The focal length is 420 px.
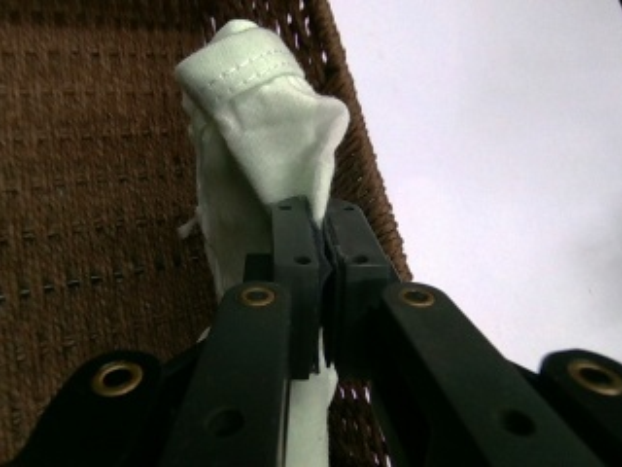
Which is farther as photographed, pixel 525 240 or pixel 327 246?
pixel 525 240

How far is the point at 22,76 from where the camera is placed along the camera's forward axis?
0.215 metres

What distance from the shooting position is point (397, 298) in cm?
7.8

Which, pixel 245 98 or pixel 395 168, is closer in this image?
pixel 245 98

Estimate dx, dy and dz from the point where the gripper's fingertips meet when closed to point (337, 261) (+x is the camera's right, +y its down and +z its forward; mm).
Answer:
(2, 4, -22)

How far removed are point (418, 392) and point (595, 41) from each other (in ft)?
1.942

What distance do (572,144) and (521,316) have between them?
200 mm

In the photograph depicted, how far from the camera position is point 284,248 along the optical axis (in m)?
0.089

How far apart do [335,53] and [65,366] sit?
184 millimetres

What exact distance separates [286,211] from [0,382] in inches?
6.58

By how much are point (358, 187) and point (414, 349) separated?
97 millimetres

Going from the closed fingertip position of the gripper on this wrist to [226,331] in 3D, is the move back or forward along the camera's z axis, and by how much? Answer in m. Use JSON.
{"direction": "back", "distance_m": 0.047}

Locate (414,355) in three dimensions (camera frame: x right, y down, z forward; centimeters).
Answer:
(1.6, 1.8, 6.5)

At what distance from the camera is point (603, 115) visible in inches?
18.47

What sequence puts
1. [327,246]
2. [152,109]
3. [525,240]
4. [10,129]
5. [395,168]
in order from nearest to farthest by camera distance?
[327,246], [10,129], [152,109], [395,168], [525,240]

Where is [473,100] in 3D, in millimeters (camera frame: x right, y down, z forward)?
(141, -116, 376)

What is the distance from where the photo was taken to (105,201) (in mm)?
217

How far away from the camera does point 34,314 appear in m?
0.191

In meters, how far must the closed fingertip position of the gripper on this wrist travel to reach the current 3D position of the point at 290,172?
0.022

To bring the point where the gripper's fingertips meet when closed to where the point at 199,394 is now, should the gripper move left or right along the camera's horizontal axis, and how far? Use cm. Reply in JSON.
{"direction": "left", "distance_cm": 1.7}

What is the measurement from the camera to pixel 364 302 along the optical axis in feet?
0.280

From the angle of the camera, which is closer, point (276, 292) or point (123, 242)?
point (276, 292)

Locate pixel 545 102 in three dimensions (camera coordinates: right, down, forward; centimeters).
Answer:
(22.9, -12.9, 42.6)

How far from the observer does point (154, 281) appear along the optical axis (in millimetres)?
218

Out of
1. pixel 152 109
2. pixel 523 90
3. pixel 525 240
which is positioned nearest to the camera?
pixel 152 109

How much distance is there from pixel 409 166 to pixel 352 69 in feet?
0.277

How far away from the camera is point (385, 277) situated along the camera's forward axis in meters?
0.085
